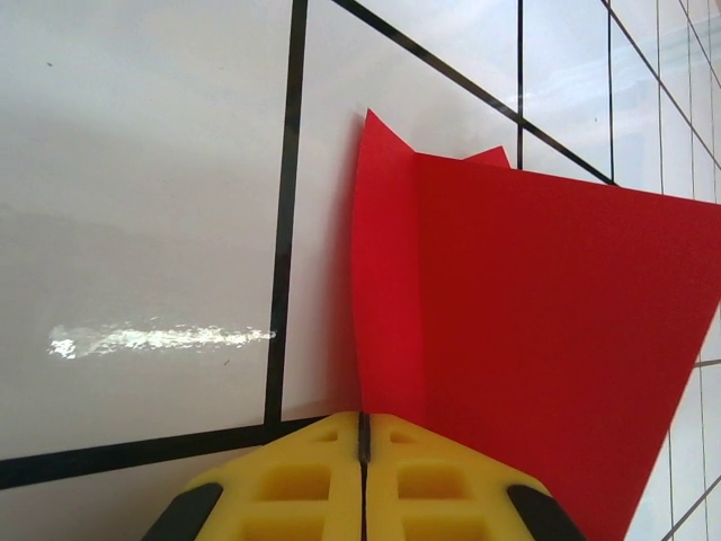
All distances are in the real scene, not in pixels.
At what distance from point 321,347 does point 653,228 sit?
0.234 ft

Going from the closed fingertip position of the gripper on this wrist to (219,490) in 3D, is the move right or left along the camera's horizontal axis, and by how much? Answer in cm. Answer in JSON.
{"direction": "left", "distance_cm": 2.1}

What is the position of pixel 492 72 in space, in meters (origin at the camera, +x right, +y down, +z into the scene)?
(0.047, -0.070, 0.154)

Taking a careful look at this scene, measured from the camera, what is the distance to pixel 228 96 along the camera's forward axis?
0.09m

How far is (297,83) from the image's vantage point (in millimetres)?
97

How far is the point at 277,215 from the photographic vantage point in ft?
0.30

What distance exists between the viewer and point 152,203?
0.246ft

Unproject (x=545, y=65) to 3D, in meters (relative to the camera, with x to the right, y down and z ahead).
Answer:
(0.078, -0.086, 0.184)

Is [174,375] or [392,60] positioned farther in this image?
[392,60]

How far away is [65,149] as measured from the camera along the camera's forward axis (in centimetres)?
6.7

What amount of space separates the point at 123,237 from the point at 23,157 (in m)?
0.02

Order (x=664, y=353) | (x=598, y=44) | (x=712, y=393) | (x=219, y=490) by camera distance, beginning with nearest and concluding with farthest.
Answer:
(x=219, y=490), (x=664, y=353), (x=598, y=44), (x=712, y=393)

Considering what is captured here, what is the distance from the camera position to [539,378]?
9.8cm

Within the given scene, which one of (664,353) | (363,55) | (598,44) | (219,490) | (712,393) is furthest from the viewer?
(712,393)

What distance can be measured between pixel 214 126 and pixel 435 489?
7.5cm

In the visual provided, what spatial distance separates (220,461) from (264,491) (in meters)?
0.02

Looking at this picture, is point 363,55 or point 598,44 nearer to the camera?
point 363,55

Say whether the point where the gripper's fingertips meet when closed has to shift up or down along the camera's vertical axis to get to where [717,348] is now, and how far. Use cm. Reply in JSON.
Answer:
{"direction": "down", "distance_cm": 3.6}

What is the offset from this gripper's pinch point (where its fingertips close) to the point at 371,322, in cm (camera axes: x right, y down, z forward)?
(0.2, -2.3, 1.0)

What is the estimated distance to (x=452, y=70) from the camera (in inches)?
5.41

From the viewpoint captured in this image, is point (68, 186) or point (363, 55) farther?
point (363, 55)

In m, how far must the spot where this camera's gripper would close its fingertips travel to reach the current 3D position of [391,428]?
0.01

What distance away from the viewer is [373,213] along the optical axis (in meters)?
0.11

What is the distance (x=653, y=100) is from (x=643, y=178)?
0.222 ft

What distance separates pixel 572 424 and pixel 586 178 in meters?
0.15

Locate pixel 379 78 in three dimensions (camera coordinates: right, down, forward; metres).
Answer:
(0.005, -0.050, 0.114)

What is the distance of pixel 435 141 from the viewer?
0.13m
